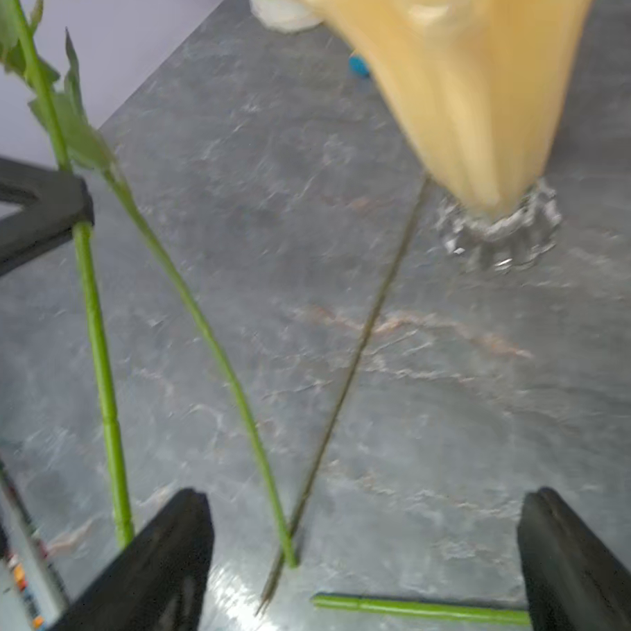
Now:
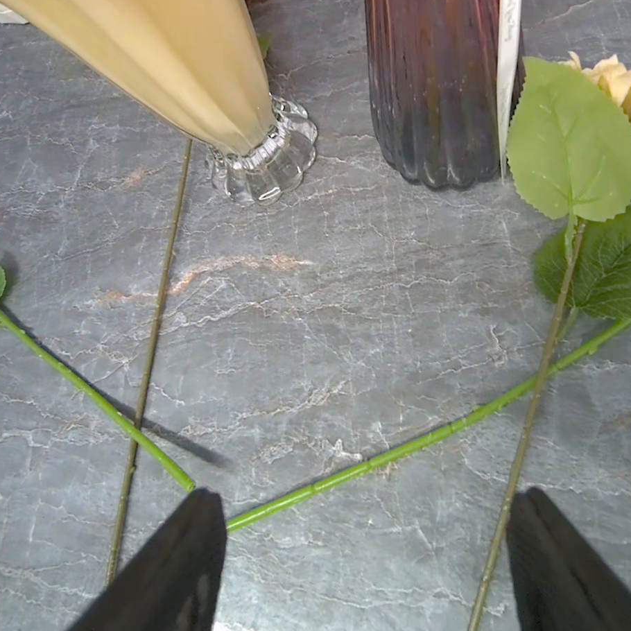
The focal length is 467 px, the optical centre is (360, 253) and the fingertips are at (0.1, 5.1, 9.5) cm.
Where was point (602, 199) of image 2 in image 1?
out of view
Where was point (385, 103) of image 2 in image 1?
out of view
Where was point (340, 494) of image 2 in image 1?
out of view
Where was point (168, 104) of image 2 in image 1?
[449, 164]
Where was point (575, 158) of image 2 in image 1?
out of view
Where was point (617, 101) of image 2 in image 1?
out of view
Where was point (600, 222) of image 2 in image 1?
out of view
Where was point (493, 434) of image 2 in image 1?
out of view
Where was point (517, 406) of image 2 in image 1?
out of view
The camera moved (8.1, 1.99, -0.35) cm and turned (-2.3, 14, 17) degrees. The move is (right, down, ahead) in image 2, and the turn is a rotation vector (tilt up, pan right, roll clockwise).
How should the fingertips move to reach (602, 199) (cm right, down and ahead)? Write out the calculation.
Match in image 1: out of view, so can't triangulate
Estimated depth ≈ 25.8 cm
Right of the camera ≈ 13.3 cm
Down from the camera ≈ -2.8 cm
Offset = (right, down, depth) - fingertips = (13.3, -2.8, 25.8) - (0.1, 5.1, 9.5) = (13.2, -7.9, 16.3) cm
Between the fingers? no
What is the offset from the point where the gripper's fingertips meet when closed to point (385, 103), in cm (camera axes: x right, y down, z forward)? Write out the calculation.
Match in image 1: out of view, so can't triangulate
Estimated depth ≈ 27.5 cm
Right of the camera ≈ 1.5 cm
Down from the camera ≈ -8.2 cm
Offset = (right, down, depth) - fingertips = (1.5, -8.2, 27.5) - (0.1, 5.1, 9.5) = (1.4, -13.3, 18.0) cm
Between the fingers? no
